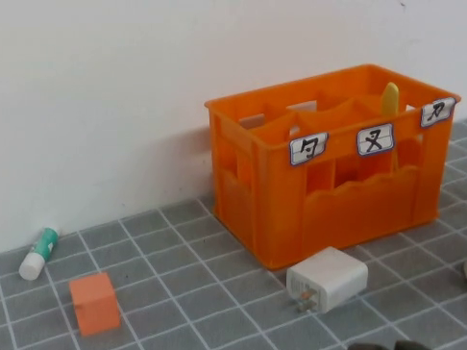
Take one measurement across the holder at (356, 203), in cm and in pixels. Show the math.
True size ~ 19.0 cm
Opposite edges: (318, 76), (357, 243)
Size in the image = sqrt((357 - 318)**2 + (243 - 76)**2) = 171 px
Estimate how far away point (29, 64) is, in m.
0.57
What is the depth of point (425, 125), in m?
0.54
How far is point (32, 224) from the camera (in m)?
0.65
